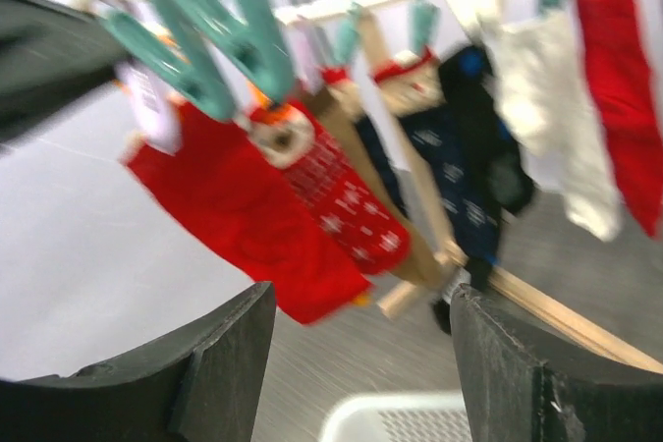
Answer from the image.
Question: Which way is the red patterned sock at (224,193) from the fingertips, left or right, and how far?
[A] 3.8 inches right [B] 3.8 inches left
Answer: B

Question: how much further forward from the jaw tips to the red patterned sock at (224,193)
[A] 2.5 inches [B] 5.2 inches
Answer: B

